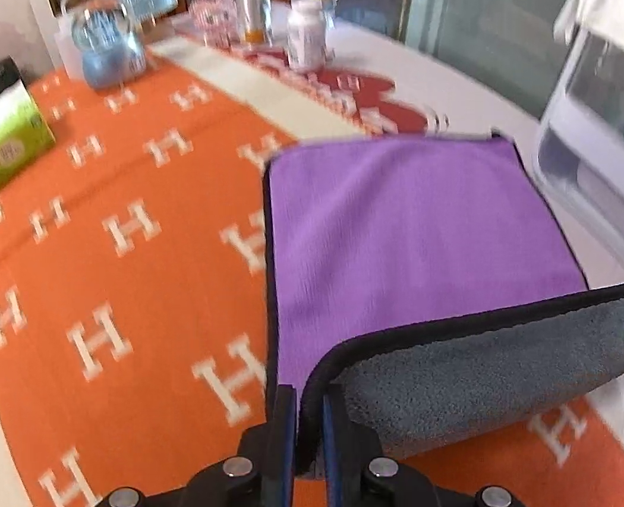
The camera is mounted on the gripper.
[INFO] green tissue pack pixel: <7, 145>
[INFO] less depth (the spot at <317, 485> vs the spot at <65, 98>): spot at <317, 485>
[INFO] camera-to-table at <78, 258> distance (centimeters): 28.1
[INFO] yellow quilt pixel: no yellow quilt in this image
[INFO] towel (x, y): <423, 234>
